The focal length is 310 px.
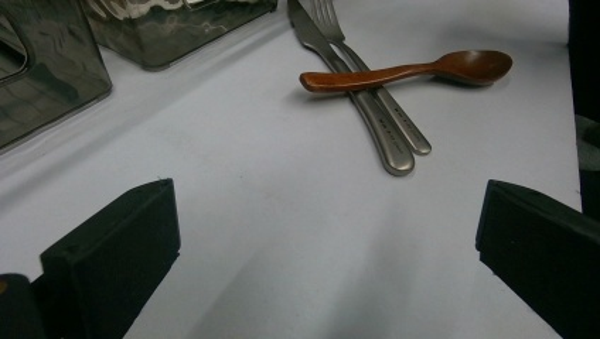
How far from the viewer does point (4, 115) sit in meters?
0.141

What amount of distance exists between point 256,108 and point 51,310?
15.5 centimetres

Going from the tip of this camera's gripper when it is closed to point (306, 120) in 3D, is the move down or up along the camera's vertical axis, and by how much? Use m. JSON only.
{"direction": "up", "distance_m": 0.038}

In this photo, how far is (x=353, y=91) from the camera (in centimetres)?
20.8

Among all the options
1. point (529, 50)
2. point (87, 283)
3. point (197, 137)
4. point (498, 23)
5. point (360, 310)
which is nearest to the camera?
point (87, 283)

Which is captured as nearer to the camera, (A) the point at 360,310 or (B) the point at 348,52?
(A) the point at 360,310

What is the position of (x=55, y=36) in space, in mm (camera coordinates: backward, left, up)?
(-144, 116, 63)

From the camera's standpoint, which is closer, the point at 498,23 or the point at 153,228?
the point at 153,228

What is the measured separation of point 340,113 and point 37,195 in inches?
6.48

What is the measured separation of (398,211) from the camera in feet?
0.513

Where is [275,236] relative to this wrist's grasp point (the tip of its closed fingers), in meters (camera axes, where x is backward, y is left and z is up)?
(-0.025, 0.021, -0.023)

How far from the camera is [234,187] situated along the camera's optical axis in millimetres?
153

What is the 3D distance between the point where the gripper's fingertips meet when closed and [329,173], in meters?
0.054

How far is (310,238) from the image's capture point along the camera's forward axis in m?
0.140

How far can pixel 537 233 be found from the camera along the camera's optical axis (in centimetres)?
6.7

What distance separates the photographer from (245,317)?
0.115 m

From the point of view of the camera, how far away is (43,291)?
53mm

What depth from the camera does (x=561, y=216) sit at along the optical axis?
0.209 feet

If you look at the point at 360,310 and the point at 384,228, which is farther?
the point at 384,228

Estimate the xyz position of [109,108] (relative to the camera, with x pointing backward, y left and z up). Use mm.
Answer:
(-177, 111, 36)

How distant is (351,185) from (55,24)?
0.162 m

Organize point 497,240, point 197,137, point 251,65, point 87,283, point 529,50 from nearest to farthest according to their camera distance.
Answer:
point 87,283
point 497,240
point 197,137
point 251,65
point 529,50

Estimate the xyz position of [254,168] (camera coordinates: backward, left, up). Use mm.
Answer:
(-162, 24, 0)

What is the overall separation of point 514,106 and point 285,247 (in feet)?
0.700

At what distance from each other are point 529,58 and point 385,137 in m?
0.217

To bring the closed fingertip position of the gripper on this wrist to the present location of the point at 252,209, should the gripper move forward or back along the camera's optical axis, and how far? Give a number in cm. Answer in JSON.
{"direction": "forward", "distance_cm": 3.2}
